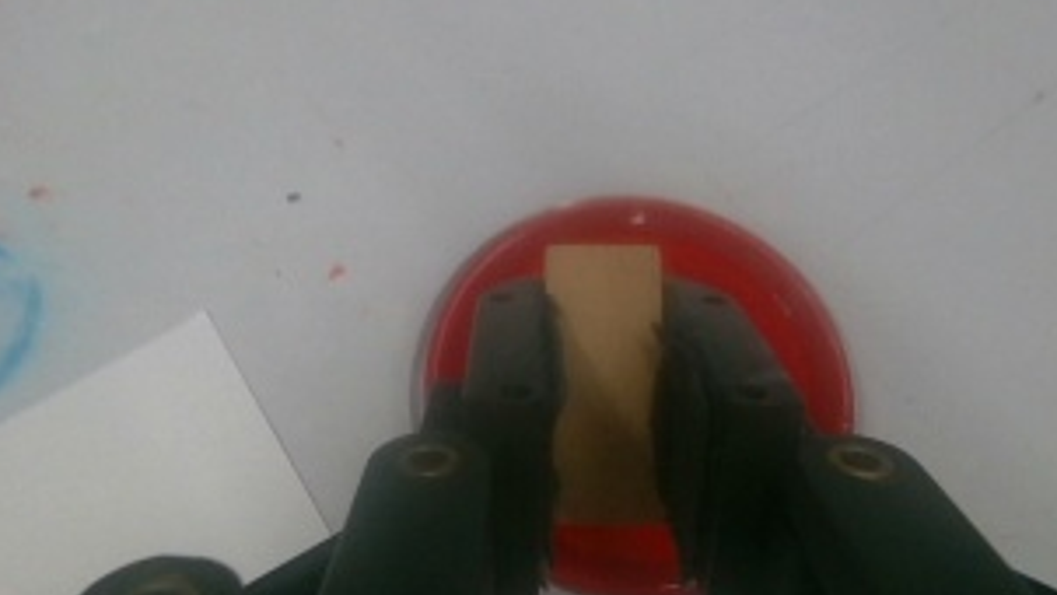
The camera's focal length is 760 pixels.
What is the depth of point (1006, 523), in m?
0.139
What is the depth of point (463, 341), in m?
0.137
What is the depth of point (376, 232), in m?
0.165
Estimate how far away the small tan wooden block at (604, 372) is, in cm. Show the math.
Real size ~ 3.7 cm
Endpoints: (603, 246), (607, 522)
Apparent size = sqrt((607 - 603)**2 + (522 - 246)**2) = 276 px
Distance = focal length * real size / apparent size = 760 * 3.7 / 276 = 10.2 cm
